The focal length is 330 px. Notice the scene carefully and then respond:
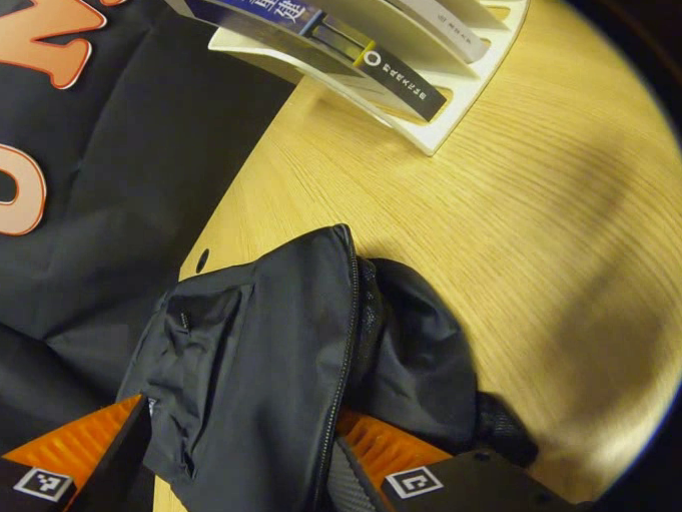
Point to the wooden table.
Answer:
(534, 238)

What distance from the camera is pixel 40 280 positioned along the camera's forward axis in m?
0.552

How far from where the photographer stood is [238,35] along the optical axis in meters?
0.289

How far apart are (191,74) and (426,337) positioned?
1.988 feet

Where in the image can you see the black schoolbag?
[263, 368]

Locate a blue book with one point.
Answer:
[263,6]

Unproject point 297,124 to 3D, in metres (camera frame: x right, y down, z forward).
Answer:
(-0.053, -0.238, 0.474)

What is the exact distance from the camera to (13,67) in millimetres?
252

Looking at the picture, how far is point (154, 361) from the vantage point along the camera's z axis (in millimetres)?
309

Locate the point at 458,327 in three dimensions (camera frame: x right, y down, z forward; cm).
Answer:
(5.9, 3.6, 14.4)

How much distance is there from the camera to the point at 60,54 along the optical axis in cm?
29.3

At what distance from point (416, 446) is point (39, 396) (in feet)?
3.438

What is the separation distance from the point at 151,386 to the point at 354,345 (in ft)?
0.939

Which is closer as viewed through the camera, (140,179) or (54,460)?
(54,460)

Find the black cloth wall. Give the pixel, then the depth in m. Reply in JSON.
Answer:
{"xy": [63, 238], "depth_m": 0.537}

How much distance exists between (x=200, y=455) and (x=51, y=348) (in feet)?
2.958

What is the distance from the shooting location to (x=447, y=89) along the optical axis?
224 millimetres

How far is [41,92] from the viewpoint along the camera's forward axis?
0.324 m

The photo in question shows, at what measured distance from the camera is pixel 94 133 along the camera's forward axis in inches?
17.31

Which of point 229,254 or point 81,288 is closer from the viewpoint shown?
point 229,254

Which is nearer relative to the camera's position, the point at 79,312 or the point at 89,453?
the point at 89,453

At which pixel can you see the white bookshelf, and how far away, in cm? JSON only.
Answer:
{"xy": [438, 131], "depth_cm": 22.2}
